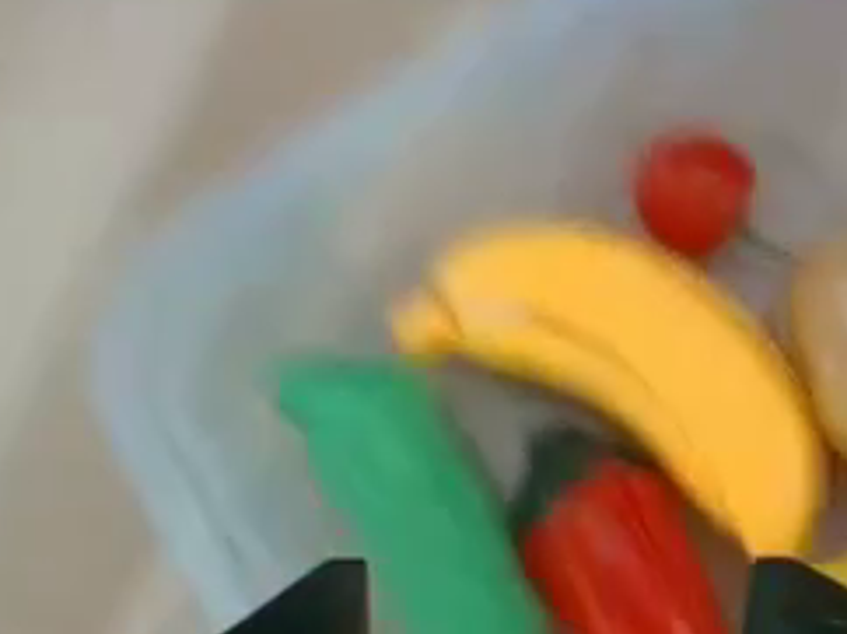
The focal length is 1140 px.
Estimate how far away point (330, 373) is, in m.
0.23
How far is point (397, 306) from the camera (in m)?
0.25
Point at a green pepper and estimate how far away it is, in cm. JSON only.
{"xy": [421, 544], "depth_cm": 22.2}
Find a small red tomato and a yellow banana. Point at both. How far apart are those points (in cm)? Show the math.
Small red tomato: at (698, 187), depth ≈ 23.2 cm
Yellow banana: at (638, 359), depth ≈ 21.6 cm
Gap in the image plane ≈ 3.9 cm
Depth gap = 23.2 − 21.6 = 1.6 cm
Distance = √(gap in the image plane² + depth gap²) = √(3.9² + 1.6²) = 4.2 cm
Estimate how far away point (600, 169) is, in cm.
25.2
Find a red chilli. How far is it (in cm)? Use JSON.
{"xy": [638, 621], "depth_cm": 21.6}
